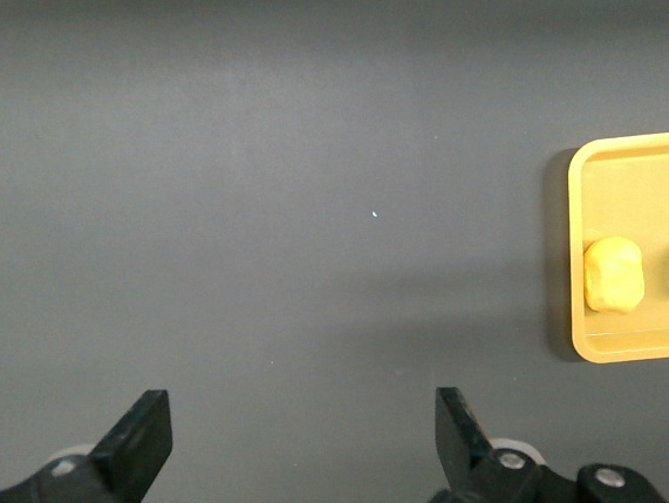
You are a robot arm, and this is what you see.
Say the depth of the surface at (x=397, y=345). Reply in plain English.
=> Measured from the camera, the surface at (x=397, y=345) is 22.3 inches away.
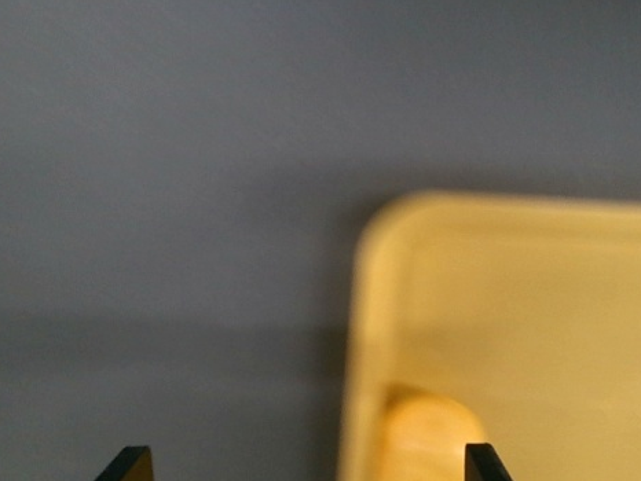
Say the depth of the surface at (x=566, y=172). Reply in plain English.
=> Measured from the camera, the surface at (x=566, y=172) is 11.0 inches away.
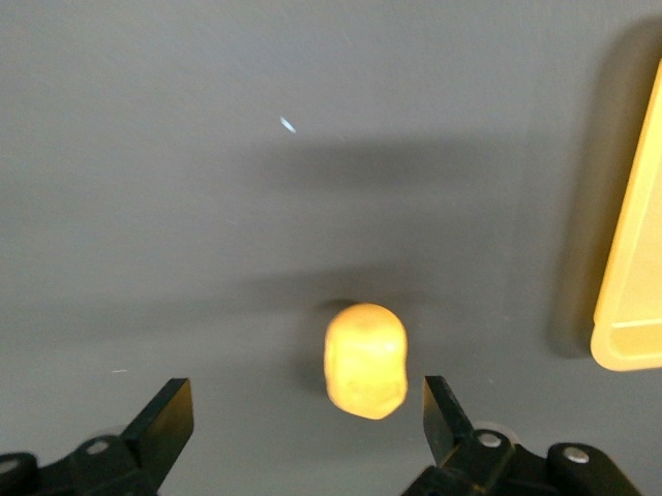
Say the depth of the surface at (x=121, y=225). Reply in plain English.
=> Measured from the camera, the surface at (x=121, y=225) is 10.2 inches away.
